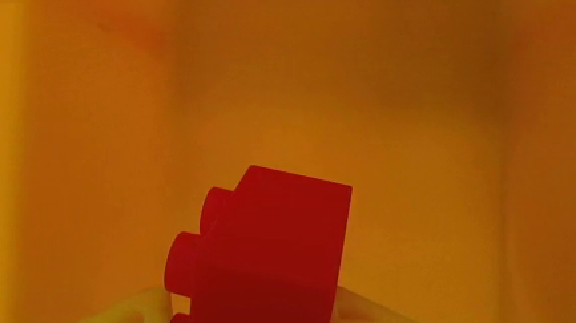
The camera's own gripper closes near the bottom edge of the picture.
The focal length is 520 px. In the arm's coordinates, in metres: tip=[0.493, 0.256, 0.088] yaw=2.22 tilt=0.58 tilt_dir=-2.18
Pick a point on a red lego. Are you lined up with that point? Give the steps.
Red lego: pixel (258, 274)
Where the gripper would land: (241, 321)
Error right in the image ≈ 0.008 m
Error up in the image ≈ 0.014 m
Image right, in the arm's axes = (cos(yaw), sin(yaw)) = (cos(2.22), sin(2.22)) = (-0.605, 0.797)
Image up, in the arm's axes = (-sin(yaw), cos(yaw)) = (-0.797, -0.605)
Move = error right * image right + error up * image up = 0.008 * (-0.605, 0.797) + 0.014 * (-0.797, -0.605) = (-0.016, -0.002) m
New position = tip + move = (0.493, 0.256) + (-0.016, -0.002) = (0.477, 0.254) m
Length of the move = sqrt((-0.016)^2 + (-0.002)^2) = 0.016 m
Lined up (within 0.02 m)? 0.016 < 0.02, so yes
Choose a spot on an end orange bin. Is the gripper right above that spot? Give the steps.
End orange bin: pixel (397, 1)
Where the gripper would land: (241, 321)
Error right in the image ≈ 0.035 m
Error up in the image ≈ 0.075 m
Image right, in the arm's axes = (cos(yaw), sin(yaw)) = (cos(2.22), sin(2.22)) = (-0.605, 0.797)
Image up, in the arm's axes = (-sin(yaw), cos(yaw)) = (-0.797, -0.605)
Move = error right * image right + error up * image up = 0.035 * (-0.605, 0.797) + 0.075 * (-0.797, -0.605) = (-0.081, -0.017) m
New position = tip + move = (0.493, 0.256) + (-0.081, -0.017) = (0.412, 0.239) m
Length of the move = sqrt((-0.081)^2 + (-0.017)^2) = 0.083 m
Lined up (within 0.02 m)? 0.083 >= 0.02, so no
